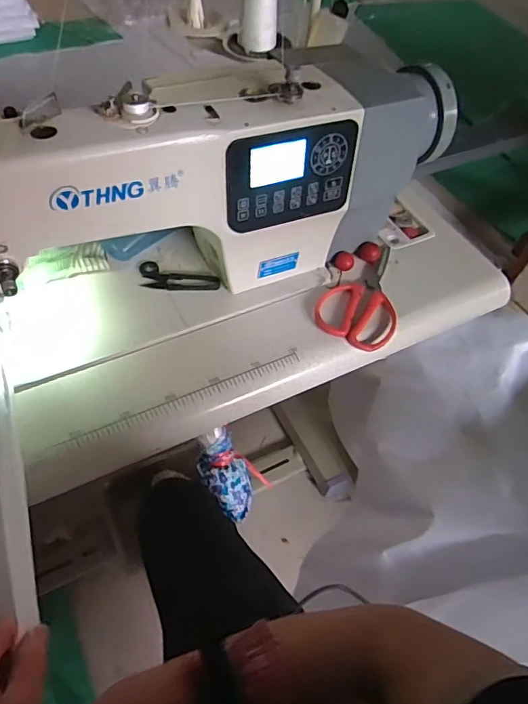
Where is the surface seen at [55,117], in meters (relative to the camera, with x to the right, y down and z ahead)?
(-0.186, -0.210, 0.425)

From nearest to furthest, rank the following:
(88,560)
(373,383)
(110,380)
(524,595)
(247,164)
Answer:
1. (247,164)
2. (110,380)
3. (524,595)
4. (373,383)
5. (88,560)

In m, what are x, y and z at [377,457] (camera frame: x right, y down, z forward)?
(0.198, 0.183, 0.873)

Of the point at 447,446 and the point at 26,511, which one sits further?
the point at 447,446

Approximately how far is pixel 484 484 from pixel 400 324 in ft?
1.04

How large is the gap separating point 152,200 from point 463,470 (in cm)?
63.3

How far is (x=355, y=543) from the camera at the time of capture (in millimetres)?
791

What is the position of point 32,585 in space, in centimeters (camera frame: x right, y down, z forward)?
(-18.5, 18.6, 39.6)

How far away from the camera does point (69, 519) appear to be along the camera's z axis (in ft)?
3.62

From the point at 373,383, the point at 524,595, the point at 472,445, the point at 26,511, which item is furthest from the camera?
the point at 373,383

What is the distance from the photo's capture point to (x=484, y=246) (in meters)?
1.89

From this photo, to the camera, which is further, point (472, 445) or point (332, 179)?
point (472, 445)

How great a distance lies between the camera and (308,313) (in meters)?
0.62

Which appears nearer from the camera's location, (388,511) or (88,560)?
(388,511)

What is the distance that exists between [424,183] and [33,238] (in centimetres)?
187.5

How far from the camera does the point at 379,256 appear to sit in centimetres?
68.3

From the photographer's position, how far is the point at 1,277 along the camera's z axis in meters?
0.44

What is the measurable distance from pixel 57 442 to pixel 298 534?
2.734 ft

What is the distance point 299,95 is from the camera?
478mm

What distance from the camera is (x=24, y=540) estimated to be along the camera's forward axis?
1.352 feet

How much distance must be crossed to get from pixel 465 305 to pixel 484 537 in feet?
1.12

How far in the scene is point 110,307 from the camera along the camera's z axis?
1.963ft

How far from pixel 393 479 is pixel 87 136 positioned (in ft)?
2.28
